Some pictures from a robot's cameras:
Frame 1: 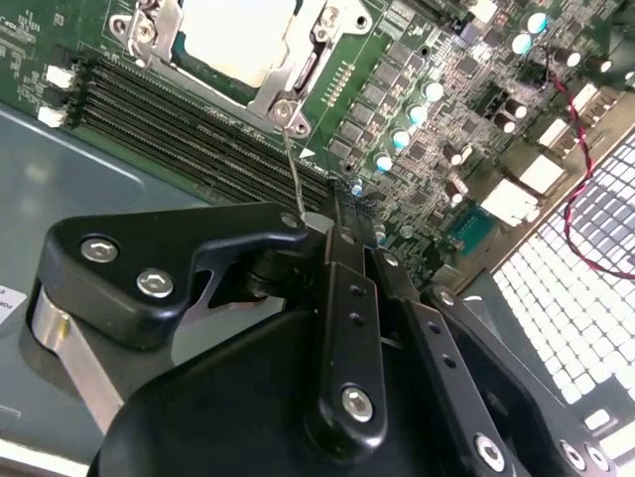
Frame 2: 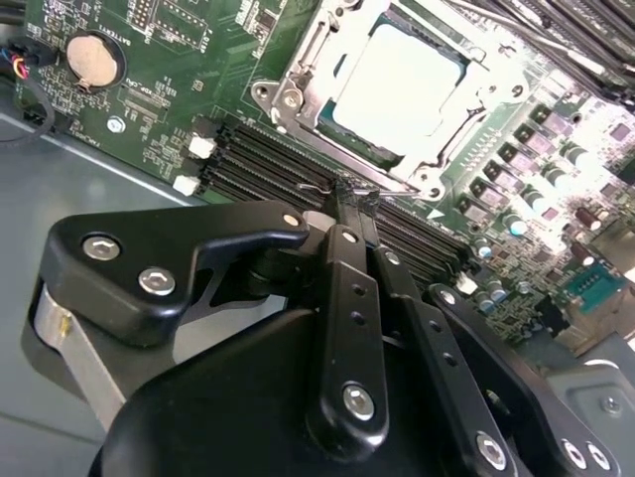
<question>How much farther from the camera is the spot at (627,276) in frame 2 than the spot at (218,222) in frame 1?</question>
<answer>9 cm</answer>
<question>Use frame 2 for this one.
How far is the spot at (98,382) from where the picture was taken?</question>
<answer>7 cm</answer>
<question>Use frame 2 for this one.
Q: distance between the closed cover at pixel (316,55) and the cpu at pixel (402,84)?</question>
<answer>4 cm</answer>
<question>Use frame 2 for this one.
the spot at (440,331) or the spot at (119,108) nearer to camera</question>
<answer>the spot at (440,331)</answer>
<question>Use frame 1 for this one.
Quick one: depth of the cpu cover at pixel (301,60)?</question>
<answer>18 cm</answer>
